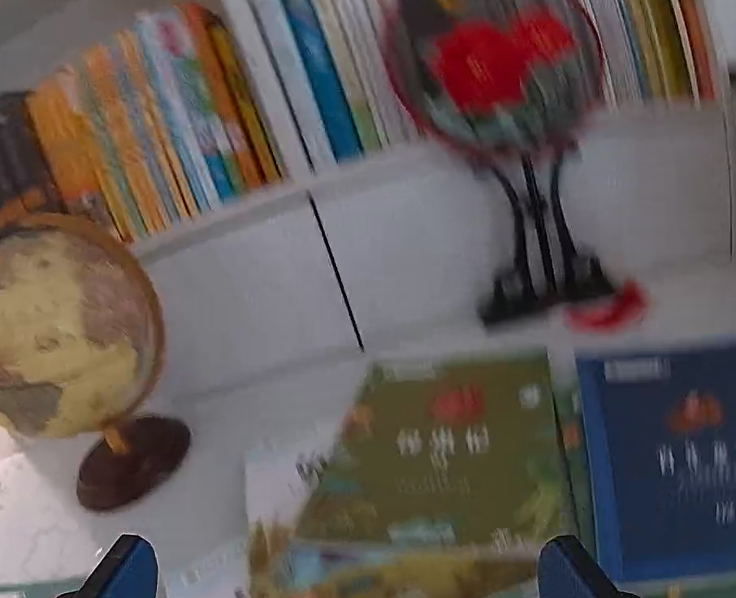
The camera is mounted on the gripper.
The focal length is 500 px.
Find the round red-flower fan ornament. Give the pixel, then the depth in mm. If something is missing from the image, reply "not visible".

500,62, 412 millimeters

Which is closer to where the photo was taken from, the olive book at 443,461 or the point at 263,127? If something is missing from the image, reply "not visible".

The olive book at 443,461.

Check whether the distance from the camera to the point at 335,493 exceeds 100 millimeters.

Yes.

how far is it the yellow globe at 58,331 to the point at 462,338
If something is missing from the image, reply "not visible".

366 millimeters.

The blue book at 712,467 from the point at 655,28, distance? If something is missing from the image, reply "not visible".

482 millimeters.

